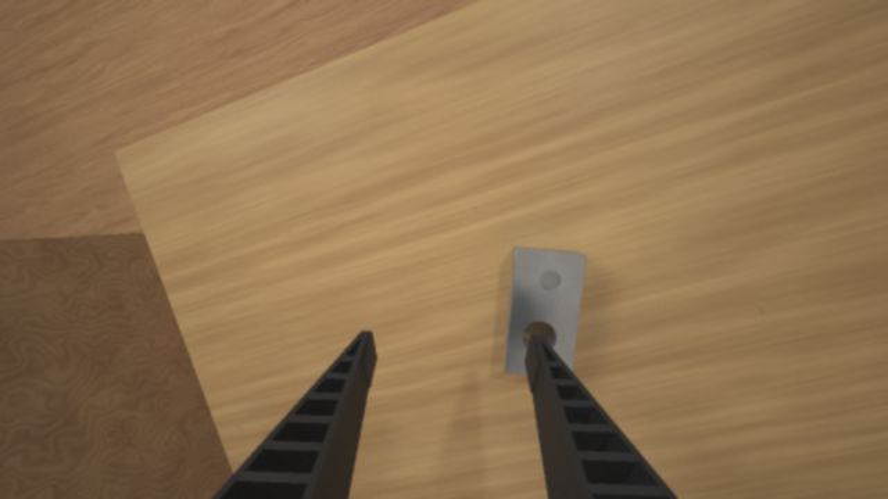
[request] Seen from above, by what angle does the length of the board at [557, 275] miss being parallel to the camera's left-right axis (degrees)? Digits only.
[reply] 86
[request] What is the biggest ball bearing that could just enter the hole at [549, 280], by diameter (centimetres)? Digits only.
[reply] 1.1
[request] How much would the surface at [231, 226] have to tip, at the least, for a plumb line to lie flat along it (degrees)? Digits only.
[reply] 90
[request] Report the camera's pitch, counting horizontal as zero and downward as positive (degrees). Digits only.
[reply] 80
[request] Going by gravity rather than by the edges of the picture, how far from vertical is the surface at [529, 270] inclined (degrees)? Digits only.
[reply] 90
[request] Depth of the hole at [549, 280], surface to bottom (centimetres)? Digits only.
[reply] 0.4
